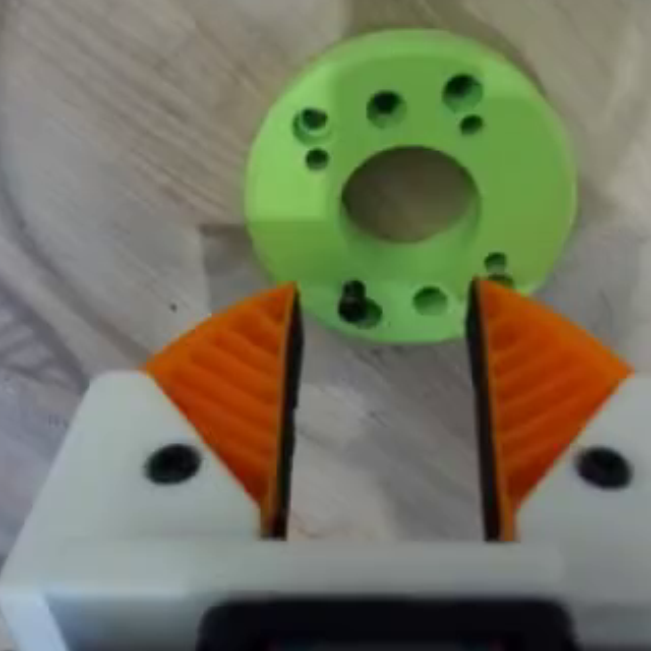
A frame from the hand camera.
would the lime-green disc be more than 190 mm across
No.

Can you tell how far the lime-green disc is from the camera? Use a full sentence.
The range from the camera to the lime-green disc is 182 mm.

